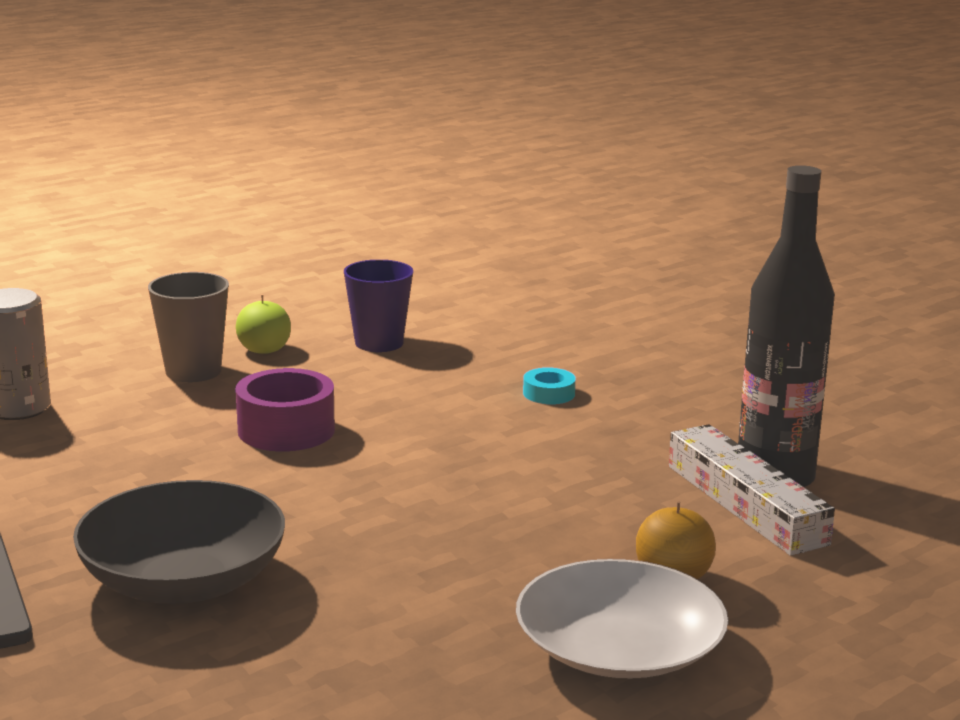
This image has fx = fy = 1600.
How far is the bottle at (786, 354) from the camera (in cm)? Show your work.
True size ≈ 28.4 cm
Endpoints: (775, 467), (806, 166)
Size in pixels = sqrt((806 - 775)^2 + (467 - 166)^2) = 303 px
Distance from the camera = focal length * true size / size in pixels = 1600 * 28.4 / 303 = 150.0 cm
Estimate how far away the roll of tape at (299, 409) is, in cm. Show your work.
True size ≈ 9.5 cm
Endpoints: (237, 409), (334, 409)
Size in pixels = 334 - 237 = 97 px
Distance from the camera = focal length * true size / size in pixels = 1600 * 9.5 / 97 = 156.7 cm
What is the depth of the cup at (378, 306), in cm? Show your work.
True size ≈ 11.1 cm
Endpoints: (378, 259), (378, 351)
Size in pixels = 351 - 259 = 92 px
Distance from the camera = focal length * true size / size in pixels = 1600 * 11.1 / 92 = 193.0 cm
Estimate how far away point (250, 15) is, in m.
3.718
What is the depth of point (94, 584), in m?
1.332
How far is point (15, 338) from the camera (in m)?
1.594
